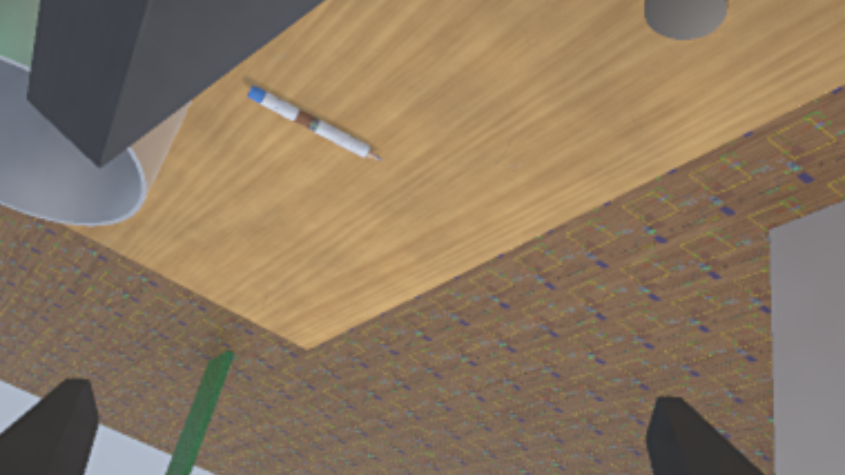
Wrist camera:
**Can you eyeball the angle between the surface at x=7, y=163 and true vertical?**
about 0 deg

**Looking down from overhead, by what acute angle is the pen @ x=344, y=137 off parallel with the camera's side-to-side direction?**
about 30 deg

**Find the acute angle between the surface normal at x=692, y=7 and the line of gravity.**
about 0 deg

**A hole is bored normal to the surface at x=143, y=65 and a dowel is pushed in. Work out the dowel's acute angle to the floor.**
about 23 deg

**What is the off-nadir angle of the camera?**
about 58 deg

